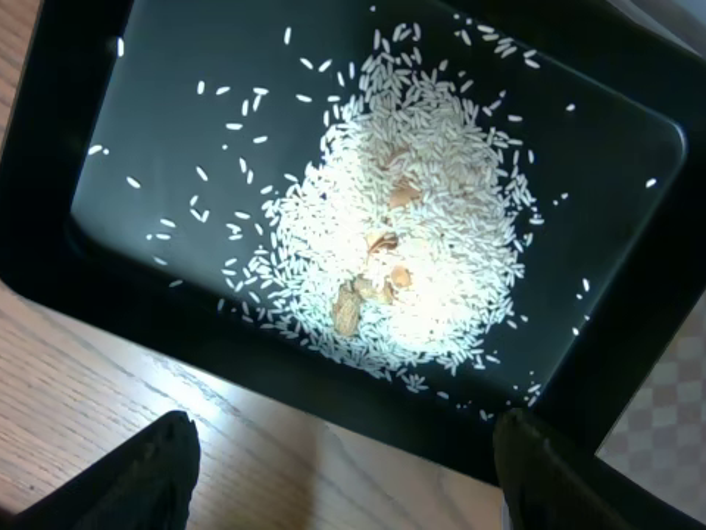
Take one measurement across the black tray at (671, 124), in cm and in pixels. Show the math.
Actual size ≈ 28.0 cm
Edges: (31, 45), (695, 301)
Apparent size = √((695 − 31)² + (301 − 45)²) = 712 px
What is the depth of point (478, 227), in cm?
22.3
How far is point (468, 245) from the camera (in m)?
0.225
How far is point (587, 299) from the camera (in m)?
0.235
